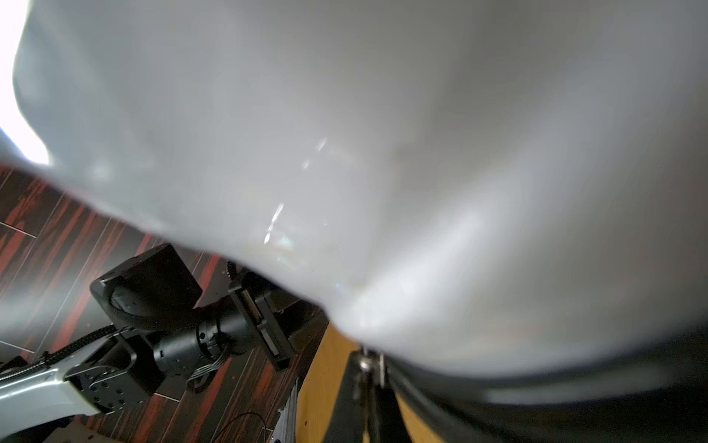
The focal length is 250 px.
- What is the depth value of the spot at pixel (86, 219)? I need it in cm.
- 62.5 centimetres
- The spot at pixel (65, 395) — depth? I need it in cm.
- 24.4 centimetres
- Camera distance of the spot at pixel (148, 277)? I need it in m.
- 0.226 metres
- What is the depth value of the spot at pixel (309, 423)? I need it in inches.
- 18.8 inches
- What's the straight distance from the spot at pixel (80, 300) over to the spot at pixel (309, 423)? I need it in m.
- 0.649 metres
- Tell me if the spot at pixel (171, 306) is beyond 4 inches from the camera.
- Yes
